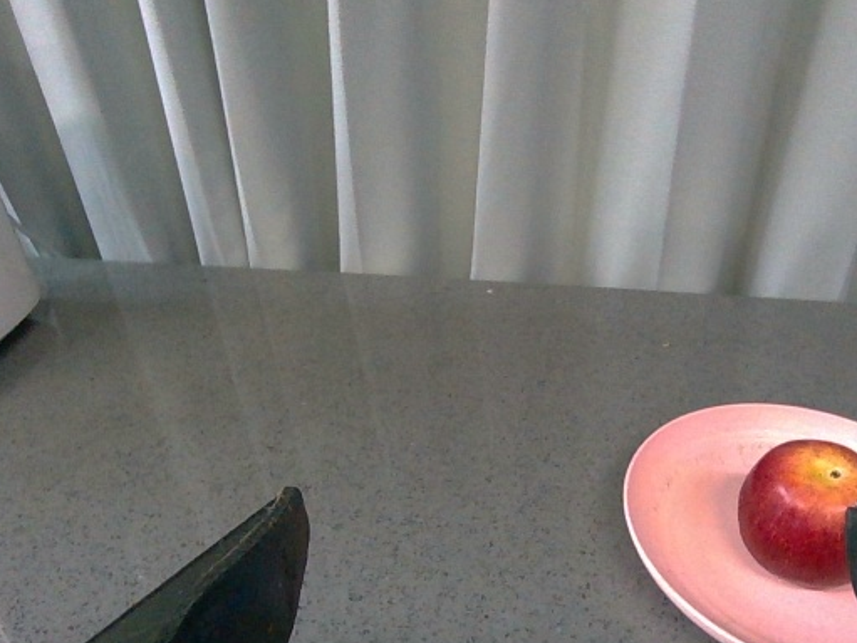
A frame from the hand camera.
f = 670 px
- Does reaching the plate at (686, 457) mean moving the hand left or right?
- right
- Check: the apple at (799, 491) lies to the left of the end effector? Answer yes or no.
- no
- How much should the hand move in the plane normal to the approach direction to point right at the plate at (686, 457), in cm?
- right: 11.7cm, then down: 21.6cm
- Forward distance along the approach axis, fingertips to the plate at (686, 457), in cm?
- 30.2cm
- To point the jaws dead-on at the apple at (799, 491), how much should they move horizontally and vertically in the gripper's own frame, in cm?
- right: 14.7cm, then down: 16.2cm
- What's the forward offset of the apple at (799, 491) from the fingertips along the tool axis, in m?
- 0.200m
